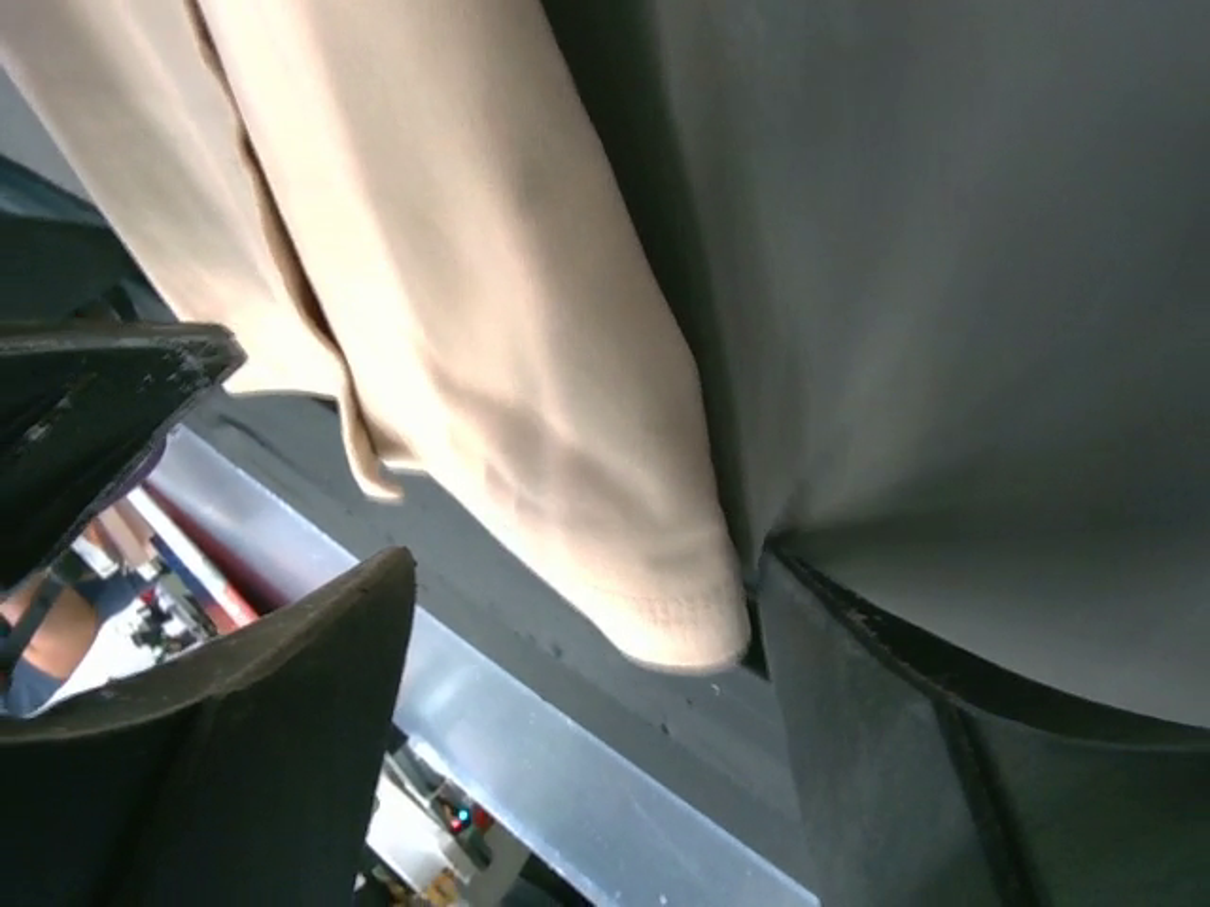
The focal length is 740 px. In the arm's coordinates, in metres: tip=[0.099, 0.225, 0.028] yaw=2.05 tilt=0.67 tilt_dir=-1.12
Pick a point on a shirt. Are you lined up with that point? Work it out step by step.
Shirt: pixel (473, 341)
Spot straight below the gripper: (586, 560)
Error right in the picture ≈ -0.027 m
Error up in the picture ≈ 0.042 m
Picture right, in the arm's axes = (cos(yaw), sin(yaw)) = (cos(2.05), sin(2.05)) = (-0.461, 0.887)
Picture up, in the arm's axes = (-sin(yaw), cos(yaw)) = (-0.887, -0.461)
Move = error right * picture right + error up * picture up = -0.027 * (-0.461, 0.887) + 0.042 * (-0.887, -0.461) = (-0.025, -0.043) m
Target = tip + move = (0.099, 0.225) + (-0.025, -0.043) = (0.074, 0.182) m
Distance to move = sqrt((-0.025)^2 + (-0.043)^2) = 0.050 m
Lined up (within 0.02 m)? 0.050 >= 0.02, so no
